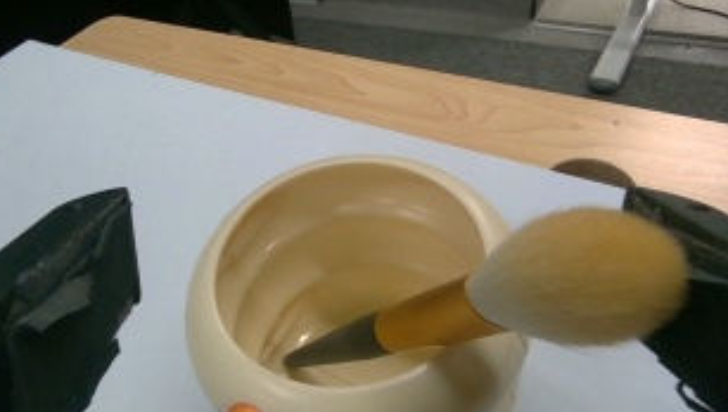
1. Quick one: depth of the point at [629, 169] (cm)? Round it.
Roughly 32 cm from the viewpoint.
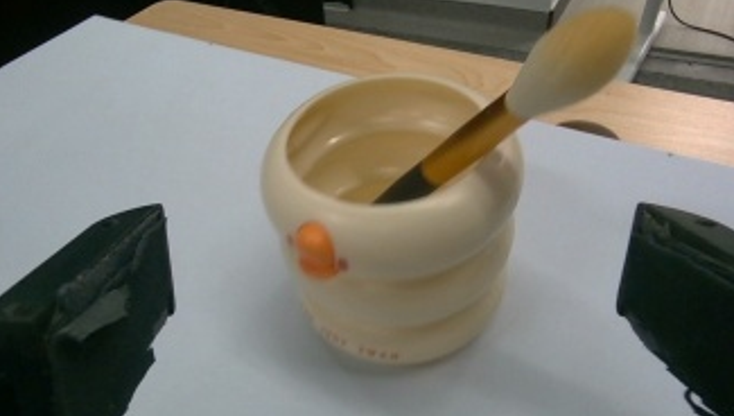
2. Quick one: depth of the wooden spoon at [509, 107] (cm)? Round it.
Roughly 14 cm from the viewpoint.
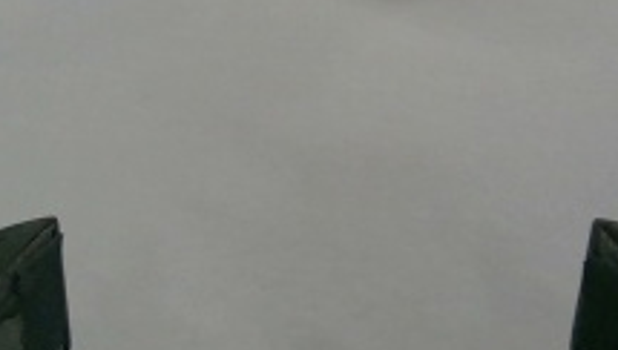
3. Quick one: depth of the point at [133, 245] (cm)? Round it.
Roughly 16 cm from the viewpoint.
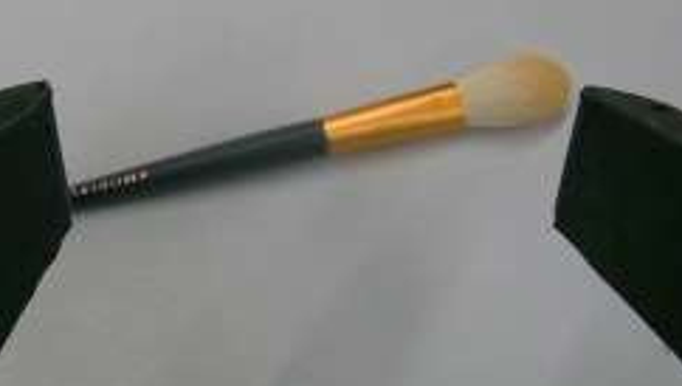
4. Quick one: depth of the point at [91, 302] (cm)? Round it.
Roughly 19 cm from the viewpoint.
